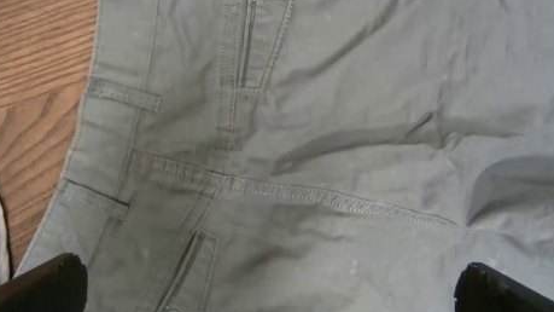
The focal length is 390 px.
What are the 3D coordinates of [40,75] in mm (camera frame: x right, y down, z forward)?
(-166, -56, 270)

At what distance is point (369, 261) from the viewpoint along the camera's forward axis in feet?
1.014

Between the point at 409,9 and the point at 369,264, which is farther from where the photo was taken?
the point at 369,264

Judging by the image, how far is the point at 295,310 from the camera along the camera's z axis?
1.014 ft

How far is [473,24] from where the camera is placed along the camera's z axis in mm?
293

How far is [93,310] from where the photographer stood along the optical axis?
0.295 m

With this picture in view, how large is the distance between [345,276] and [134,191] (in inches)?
6.79

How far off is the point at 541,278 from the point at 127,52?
0.366 meters

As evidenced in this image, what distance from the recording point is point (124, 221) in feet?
0.946

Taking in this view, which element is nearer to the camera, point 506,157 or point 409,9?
point 409,9

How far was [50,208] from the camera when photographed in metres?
0.282

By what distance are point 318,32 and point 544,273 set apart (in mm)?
266

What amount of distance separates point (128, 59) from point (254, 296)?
0.198 meters

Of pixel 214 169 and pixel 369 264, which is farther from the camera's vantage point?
pixel 369 264

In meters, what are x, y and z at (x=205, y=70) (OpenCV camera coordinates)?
(-0.051, -0.061, 0.280)

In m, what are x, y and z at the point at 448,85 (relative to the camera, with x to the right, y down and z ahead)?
(0.131, -0.054, 0.297)

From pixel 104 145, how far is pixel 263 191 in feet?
0.393

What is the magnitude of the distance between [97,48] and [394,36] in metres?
0.215

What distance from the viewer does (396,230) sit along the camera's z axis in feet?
1.010

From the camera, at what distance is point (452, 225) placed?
0.309 meters

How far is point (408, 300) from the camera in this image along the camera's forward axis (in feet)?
1.029
